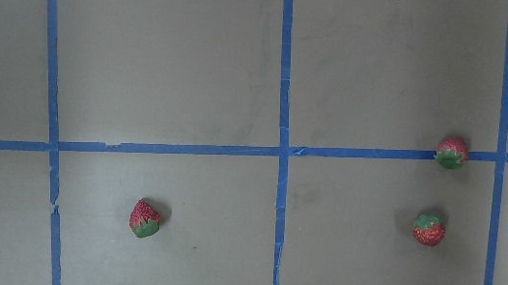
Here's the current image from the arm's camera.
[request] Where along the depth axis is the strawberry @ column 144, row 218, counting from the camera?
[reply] 45.5 centimeters
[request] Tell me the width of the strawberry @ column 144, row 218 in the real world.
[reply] 3.3 centimeters
